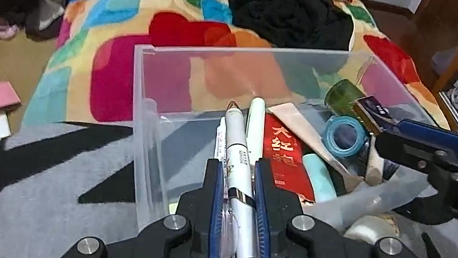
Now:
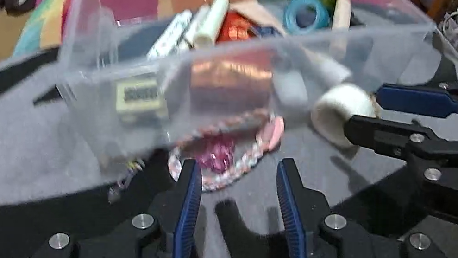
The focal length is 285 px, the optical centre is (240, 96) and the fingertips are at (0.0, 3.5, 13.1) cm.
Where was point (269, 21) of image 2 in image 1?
[306, 131]
